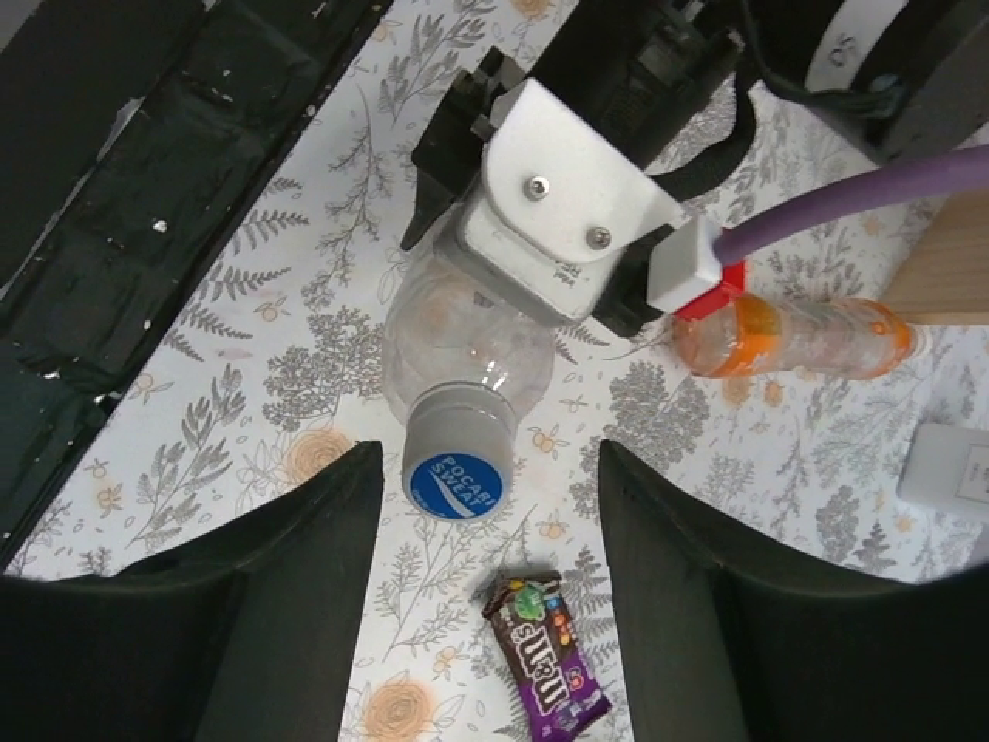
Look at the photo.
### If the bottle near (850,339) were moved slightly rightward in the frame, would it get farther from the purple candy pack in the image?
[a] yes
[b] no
a

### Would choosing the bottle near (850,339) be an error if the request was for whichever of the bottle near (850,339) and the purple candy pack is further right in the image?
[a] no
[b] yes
a

